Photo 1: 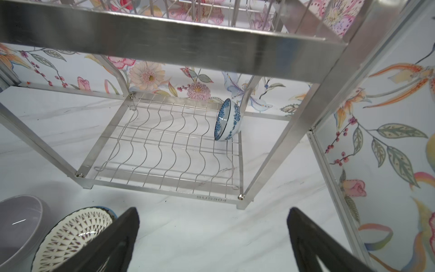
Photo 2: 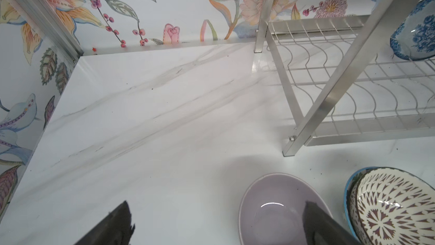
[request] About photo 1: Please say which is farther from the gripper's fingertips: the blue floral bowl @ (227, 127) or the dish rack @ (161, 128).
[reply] dish rack
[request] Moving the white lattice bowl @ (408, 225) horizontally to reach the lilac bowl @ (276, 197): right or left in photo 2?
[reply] left
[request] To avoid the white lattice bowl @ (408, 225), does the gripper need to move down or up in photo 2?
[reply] up
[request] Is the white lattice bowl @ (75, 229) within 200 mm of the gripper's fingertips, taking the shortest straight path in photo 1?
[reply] no
